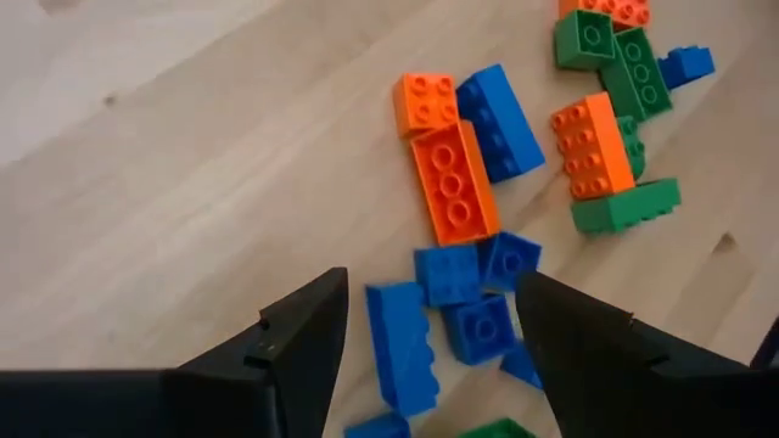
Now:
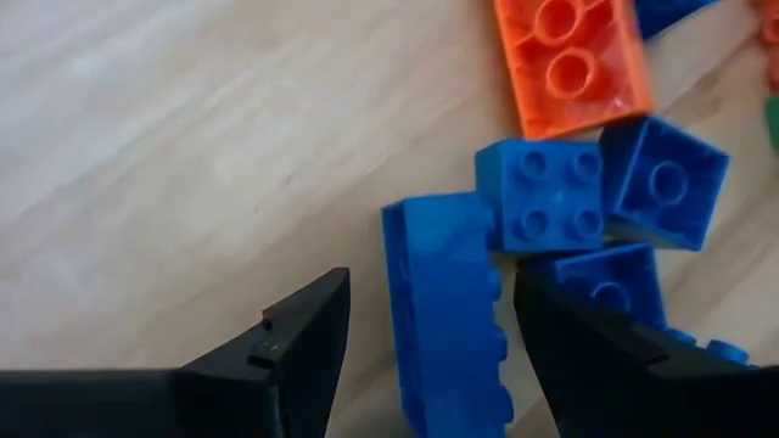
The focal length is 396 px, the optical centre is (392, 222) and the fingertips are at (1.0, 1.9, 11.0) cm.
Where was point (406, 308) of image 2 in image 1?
[383, 339]
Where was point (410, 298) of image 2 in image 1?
[384, 331]
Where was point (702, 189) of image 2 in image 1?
[529, 264]
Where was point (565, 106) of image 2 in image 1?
[457, 228]
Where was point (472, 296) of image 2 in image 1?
[414, 330]
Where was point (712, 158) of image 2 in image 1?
[533, 249]
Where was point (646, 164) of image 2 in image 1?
[501, 254]
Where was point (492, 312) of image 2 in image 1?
[425, 338]
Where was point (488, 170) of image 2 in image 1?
[420, 266]
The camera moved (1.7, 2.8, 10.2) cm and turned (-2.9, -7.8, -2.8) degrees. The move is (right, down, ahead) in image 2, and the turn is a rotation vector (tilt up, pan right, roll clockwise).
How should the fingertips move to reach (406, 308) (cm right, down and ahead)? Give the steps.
Match in image 1: (383, 339)
Lens distortion: small
With the camera's turn undone = (383, 339) rotated by (2.9, 7.8, 2.8) degrees = (432, 319)
Parallax in x = 432 - 406 = 26 px
Pixels from centre = 432 - 392 = 40 px
Depth = (focal length × move right - pixels from centre × move ahead) / parallax = (396 × 1.7 - 40 × 10.2) / 26 = (673.2 - 408) / 26 = 265.2 / 26 = 10.2 cm
Right of the camera = (x - centre x) × depth / focal length = (406 - 392) × 10.2 / 396 = 0.4 cm
Down from the camera = (y - centre y) × depth / focal length = (308 - 222) × 10.2 / 396 = 2.2 cm
Offset = (right, down, depth) - fingertips = (0.4, 2.2, 10.2) - (1.0, 1.9, 11.0) = (-0.6, 0.3, -0.8) cm
If I closed now, would that point be between the fingertips? yes
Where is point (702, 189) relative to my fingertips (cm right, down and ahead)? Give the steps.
Match in image 1: (529, 264)
Lens distortion: small
With the camera's turn undone = (529, 264) rotated by (2.9, 7.8, 2.8) degrees = (590, 254)
Parallax in x = 590 - 702 = -112 px
Pixels from centre = 590 - 392 = 198 px
Depth = (focal length × move right - pixels from centre × move ahead) / parallax = (396 × 1.7 - 198 × 10.2) / (-112) = (673.2 - 2019.6) / (-112) = -1346.4 / (-112) = 12.0 cm
Right of the camera = (x - centre x) × depth / focal length = (702 - 392) × 12.0 / 396 = 9.4 cm
Down from the camera = (y - centre y) × depth / focal length = (189 - 222) × 12.0 / 396 = -1.0 cm
Offset = (right, down, depth) - fingertips = (9.4, -1.0, 12.0) - (1.0, 1.9, 11.0) = (8.4, -2.9, 1.0) cm
If I closed now, would that point be between the fingertips? no
